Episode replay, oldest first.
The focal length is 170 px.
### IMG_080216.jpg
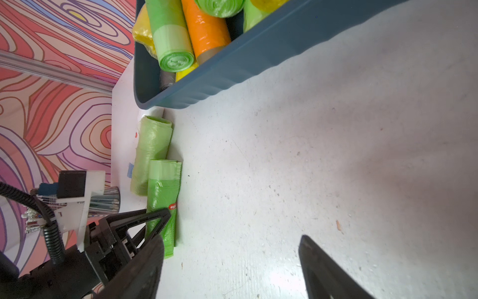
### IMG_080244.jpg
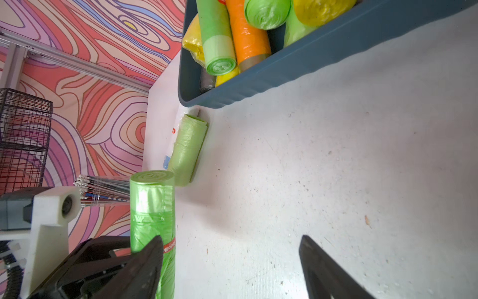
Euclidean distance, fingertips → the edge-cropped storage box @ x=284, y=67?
~14.9 centimeters
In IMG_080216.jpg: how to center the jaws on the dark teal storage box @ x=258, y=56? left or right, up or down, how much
2.2 centimeters to the right / 9.0 centimeters up
